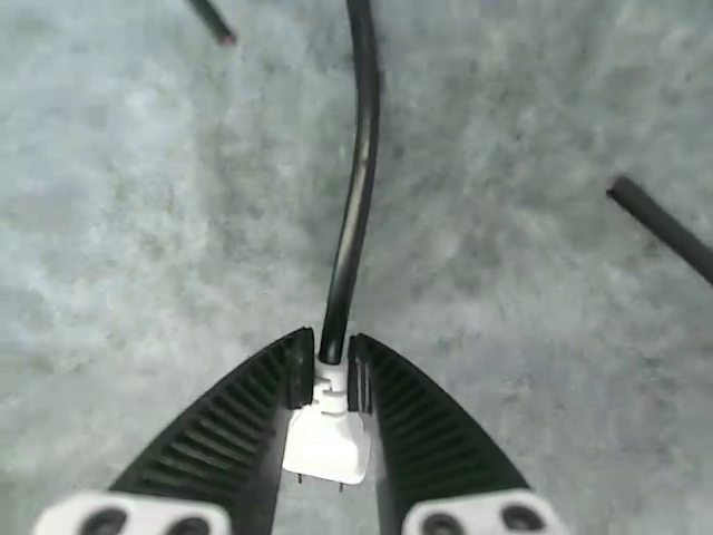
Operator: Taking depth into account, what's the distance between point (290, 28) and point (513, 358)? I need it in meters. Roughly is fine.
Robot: It's about 0.10 m.
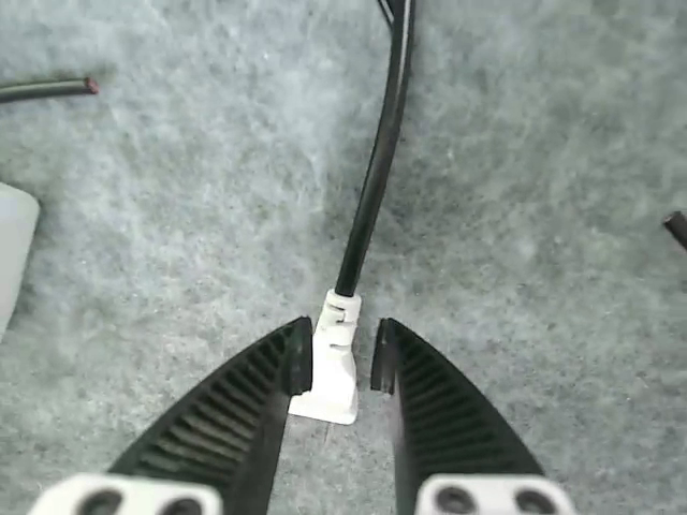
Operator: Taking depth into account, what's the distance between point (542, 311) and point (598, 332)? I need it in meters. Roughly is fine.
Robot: It's about 0.02 m.
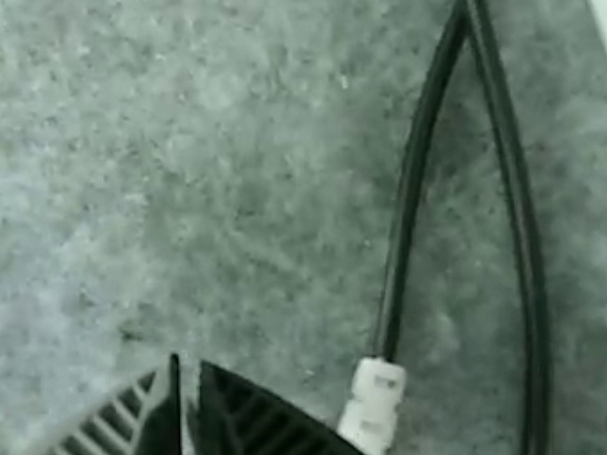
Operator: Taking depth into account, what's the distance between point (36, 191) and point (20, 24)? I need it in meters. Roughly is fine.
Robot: It's about 0.03 m.
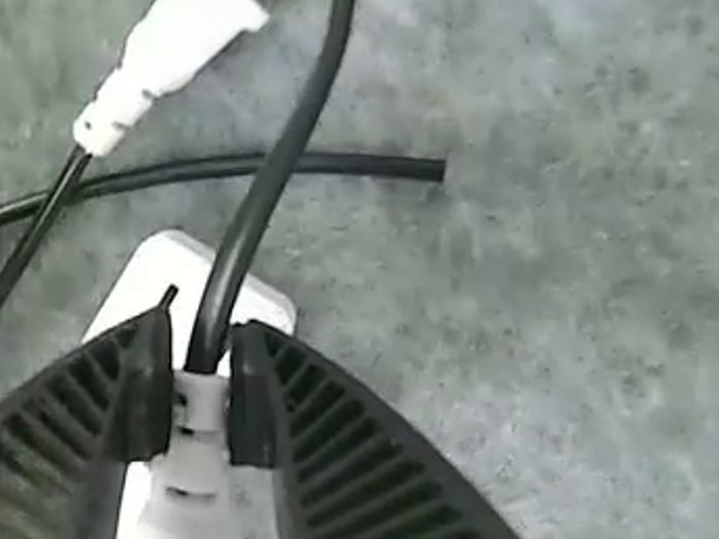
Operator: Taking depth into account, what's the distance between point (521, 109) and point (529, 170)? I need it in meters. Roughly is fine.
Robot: It's about 0.01 m.
